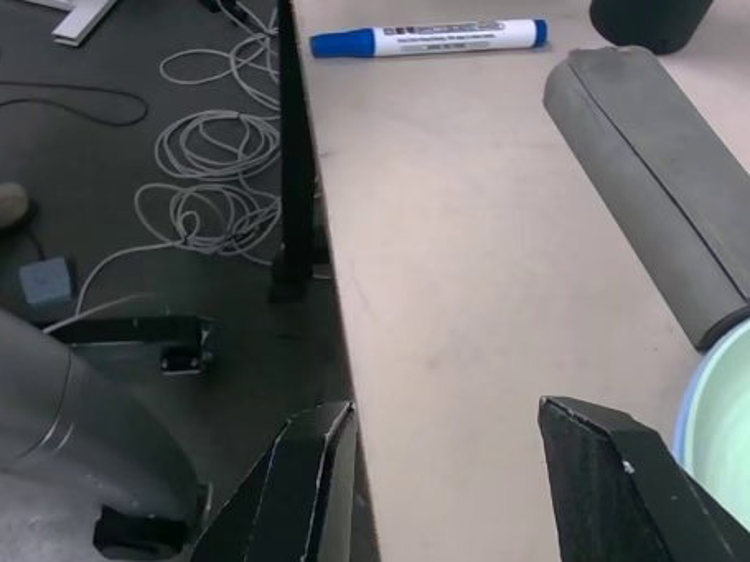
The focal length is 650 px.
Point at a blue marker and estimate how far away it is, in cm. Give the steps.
Location: (473, 35)
Endpoints: (312, 45), (546, 32)
Size in pixels = √((546 - 312)² + (45 - 32)²) = 234 px
True size ≈ 11.0 cm
Depth = focal length · true size / size in pixels = 650 · 11.0 / 234 = 30.6 cm
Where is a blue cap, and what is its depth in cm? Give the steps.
Location: (332, 43)
Endpoints: (310, 42), (375, 42)
Size in pixels = 375 - 310 = 65 px
True size ≈ 2.8 cm
Depth = focal length · true size / size in pixels = 650 · 2.8 / 65 = 28.0 cm
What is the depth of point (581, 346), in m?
0.22
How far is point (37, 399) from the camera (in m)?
0.45
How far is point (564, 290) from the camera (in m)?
0.24
